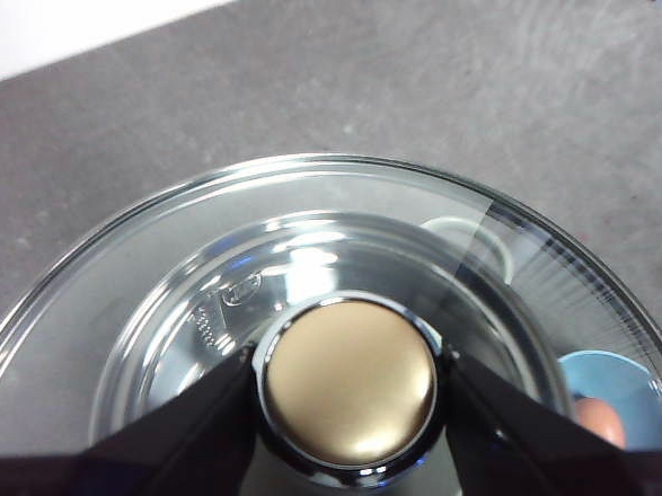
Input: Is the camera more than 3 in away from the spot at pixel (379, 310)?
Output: yes
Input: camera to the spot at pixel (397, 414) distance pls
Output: It's 4.0 in away.
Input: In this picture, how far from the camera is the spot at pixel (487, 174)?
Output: That's 21.0 in.
